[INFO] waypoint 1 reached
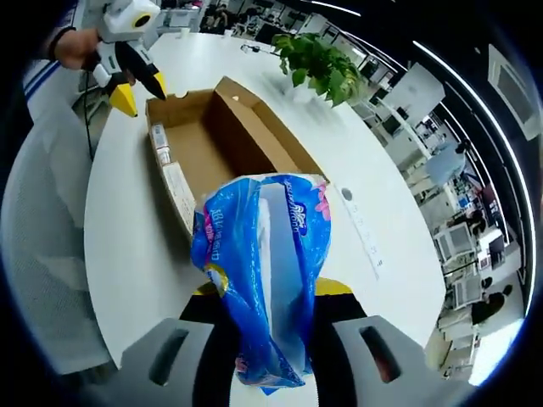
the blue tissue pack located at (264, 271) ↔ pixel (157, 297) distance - 8.8 inches.
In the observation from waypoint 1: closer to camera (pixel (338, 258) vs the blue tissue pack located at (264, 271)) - The blue tissue pack located at (264, 271).
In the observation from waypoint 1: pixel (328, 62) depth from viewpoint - 17.1 inches.
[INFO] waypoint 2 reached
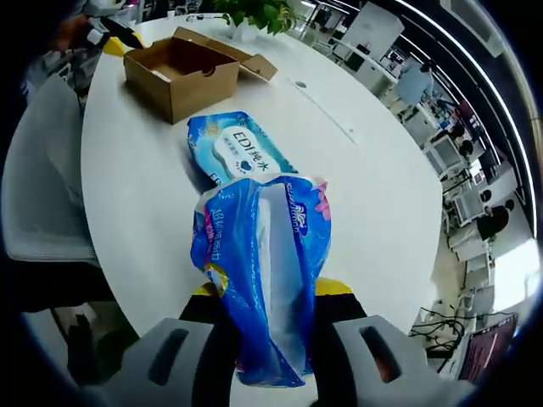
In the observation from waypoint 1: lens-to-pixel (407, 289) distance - 15.1 inches.
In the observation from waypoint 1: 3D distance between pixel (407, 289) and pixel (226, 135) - 25.9 inches.
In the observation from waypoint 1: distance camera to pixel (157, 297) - 7.3 inches.
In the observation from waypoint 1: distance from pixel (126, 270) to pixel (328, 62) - 28.5 inches.
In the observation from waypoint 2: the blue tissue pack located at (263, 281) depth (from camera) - 2.8 inches.
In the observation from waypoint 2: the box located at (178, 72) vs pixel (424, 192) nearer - The box located at (178, 72).
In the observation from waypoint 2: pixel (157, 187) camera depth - 8.4 inches.
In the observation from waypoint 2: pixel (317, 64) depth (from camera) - 25.2 inches.
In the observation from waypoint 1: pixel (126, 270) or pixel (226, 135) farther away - Pixel (226, 135).
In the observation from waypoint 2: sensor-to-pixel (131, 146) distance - 8.7 inches.
